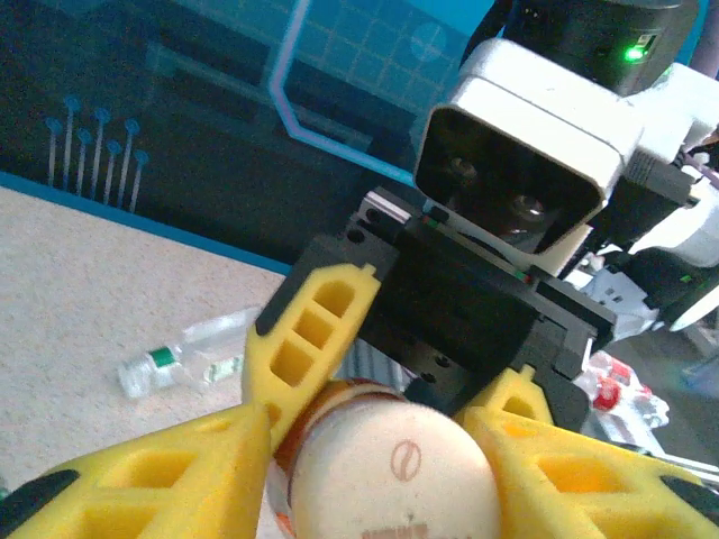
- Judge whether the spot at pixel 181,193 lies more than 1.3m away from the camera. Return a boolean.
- false
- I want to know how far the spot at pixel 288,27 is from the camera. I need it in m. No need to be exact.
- 0.51m
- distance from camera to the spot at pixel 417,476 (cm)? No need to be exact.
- 7cm
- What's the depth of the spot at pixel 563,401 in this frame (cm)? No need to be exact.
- 12cm
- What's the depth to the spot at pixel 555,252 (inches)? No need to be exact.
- 5in
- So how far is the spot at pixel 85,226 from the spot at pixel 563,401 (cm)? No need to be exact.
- 63cm
